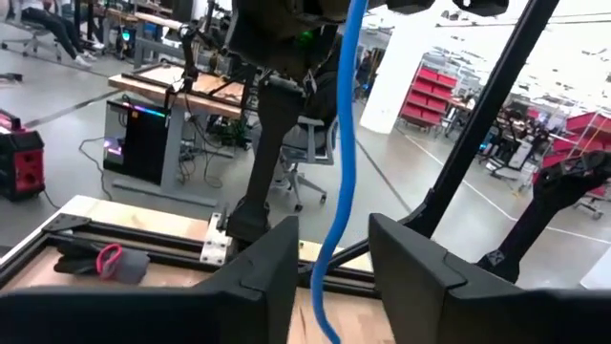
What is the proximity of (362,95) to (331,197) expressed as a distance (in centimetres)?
317.7

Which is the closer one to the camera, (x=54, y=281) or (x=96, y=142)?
(x=54, y=281)

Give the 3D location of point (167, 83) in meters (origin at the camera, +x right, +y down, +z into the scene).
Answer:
(-0.910, -0.591, 2.000)

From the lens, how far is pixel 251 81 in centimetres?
206.5

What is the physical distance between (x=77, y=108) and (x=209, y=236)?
3.333 m

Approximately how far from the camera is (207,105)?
6.308ft

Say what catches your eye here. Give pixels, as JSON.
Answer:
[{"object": "single blue strand", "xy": [345, 162]}]

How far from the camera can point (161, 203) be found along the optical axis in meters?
2.145

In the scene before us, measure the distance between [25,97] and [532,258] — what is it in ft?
17.227

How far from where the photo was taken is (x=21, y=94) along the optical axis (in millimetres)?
3038

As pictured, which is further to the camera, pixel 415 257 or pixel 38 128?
pixel 38 128

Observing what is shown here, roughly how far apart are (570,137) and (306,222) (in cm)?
443.0

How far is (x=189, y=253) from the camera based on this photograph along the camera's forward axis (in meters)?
0.659

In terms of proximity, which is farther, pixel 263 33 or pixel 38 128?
pixel 38 128

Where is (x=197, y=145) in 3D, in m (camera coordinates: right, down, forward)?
(-1.049, -0.274, 2.937)

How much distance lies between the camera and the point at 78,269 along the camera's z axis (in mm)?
526

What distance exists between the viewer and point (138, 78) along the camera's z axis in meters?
1.948

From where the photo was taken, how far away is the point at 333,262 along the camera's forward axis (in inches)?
26.55
